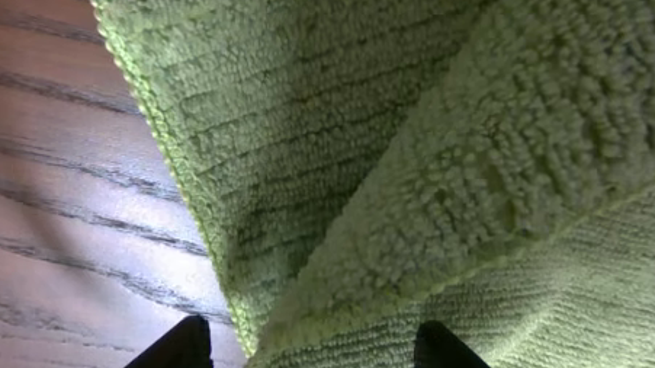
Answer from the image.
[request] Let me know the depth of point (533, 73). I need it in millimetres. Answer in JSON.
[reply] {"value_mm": 69}
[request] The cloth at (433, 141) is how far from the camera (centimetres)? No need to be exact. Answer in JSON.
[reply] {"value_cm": 7}
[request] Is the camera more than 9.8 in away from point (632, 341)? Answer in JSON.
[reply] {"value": false}
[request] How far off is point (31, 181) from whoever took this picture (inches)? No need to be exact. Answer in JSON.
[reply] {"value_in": 4}
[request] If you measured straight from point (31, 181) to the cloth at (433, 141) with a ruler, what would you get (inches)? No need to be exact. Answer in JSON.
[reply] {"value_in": 3}
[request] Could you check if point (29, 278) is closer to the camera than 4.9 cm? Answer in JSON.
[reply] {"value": false}
